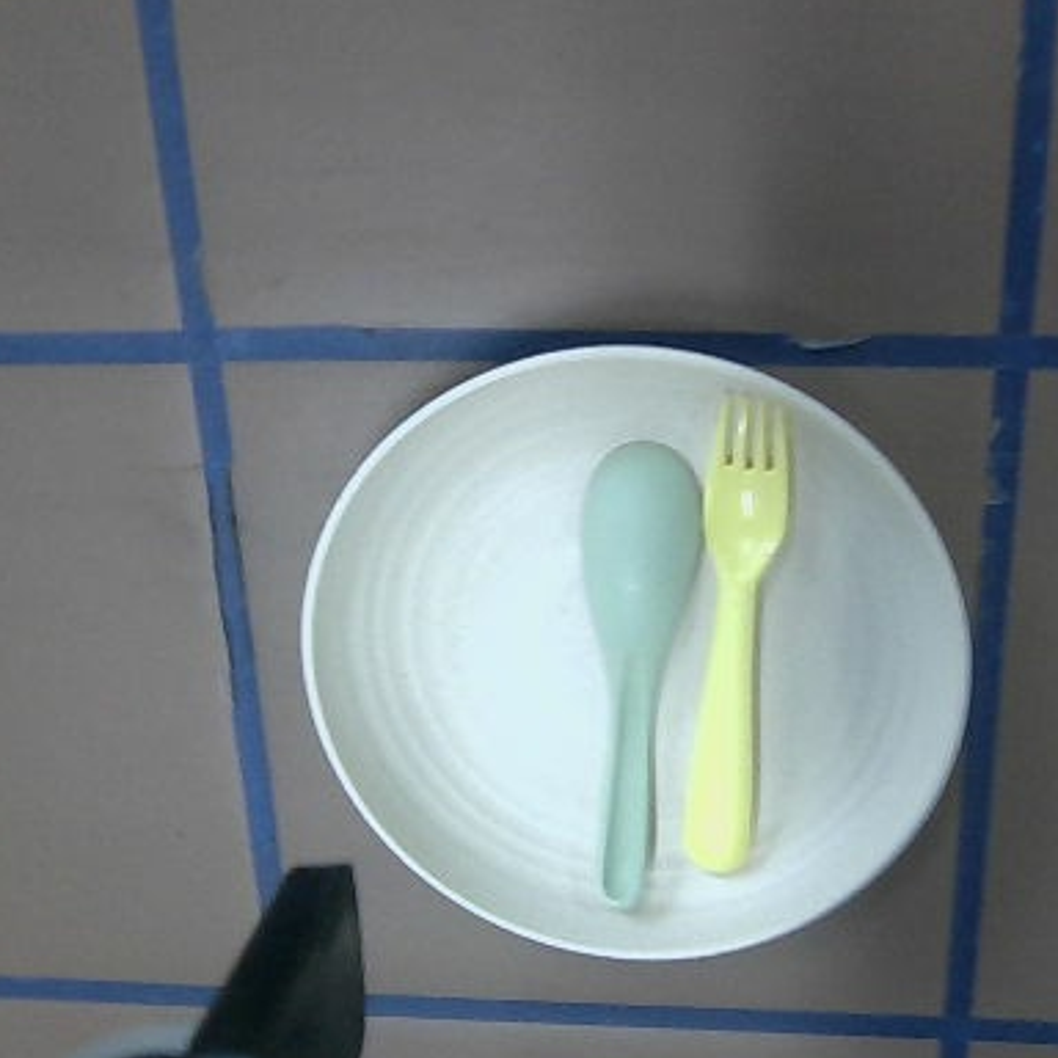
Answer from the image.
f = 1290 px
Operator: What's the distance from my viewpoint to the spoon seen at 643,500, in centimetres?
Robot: Looks like 38.5 centimetres.
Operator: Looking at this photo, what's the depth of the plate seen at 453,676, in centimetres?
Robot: The camera is 41.9 centimetres from the plate seen at 453,676.
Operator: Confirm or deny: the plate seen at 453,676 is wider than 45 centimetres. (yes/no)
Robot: No
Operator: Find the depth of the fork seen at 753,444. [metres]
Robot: Roughly 0.377 metres.
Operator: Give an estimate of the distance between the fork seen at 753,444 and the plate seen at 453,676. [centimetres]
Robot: ~12.5 centimetres
